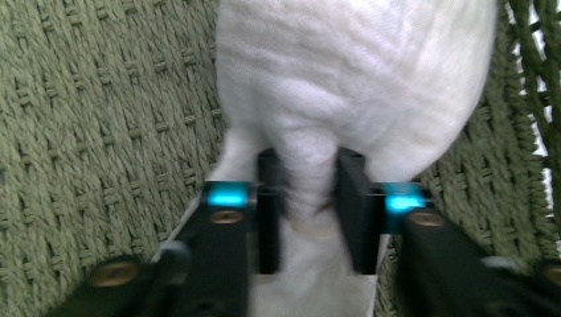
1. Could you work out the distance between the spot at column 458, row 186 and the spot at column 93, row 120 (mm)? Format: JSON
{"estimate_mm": 145}
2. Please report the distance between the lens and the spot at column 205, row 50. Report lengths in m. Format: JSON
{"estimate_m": 0.109}
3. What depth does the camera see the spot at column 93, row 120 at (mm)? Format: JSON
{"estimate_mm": 107}
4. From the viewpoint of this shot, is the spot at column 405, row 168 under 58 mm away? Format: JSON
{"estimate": false}
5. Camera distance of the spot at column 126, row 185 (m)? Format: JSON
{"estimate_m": 0.109}
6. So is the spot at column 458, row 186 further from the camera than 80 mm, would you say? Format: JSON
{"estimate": true}
